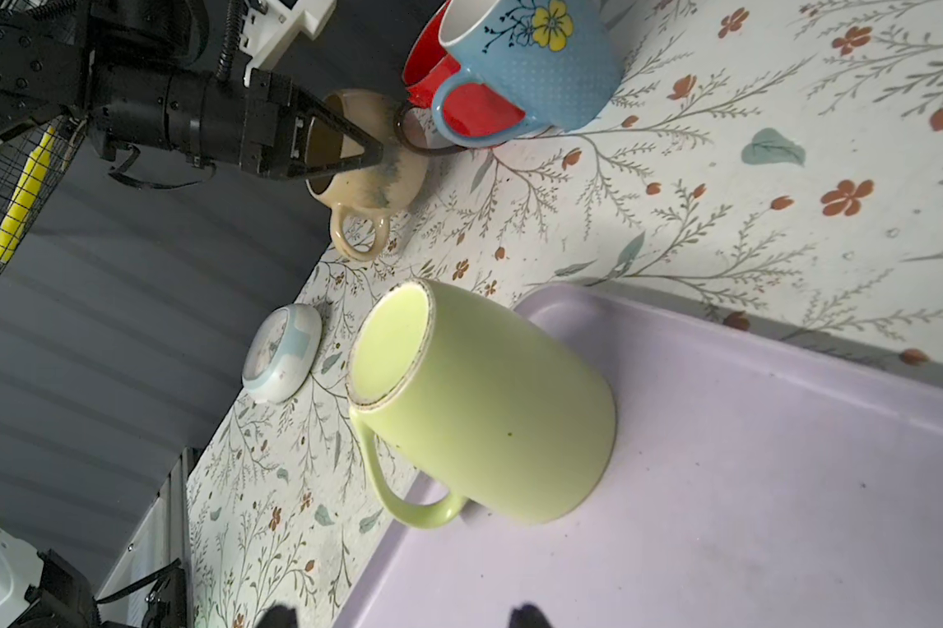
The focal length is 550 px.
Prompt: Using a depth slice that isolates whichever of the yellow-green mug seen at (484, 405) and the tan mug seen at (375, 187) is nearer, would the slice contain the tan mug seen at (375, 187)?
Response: no

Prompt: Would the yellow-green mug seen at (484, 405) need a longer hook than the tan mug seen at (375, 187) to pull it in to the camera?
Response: no

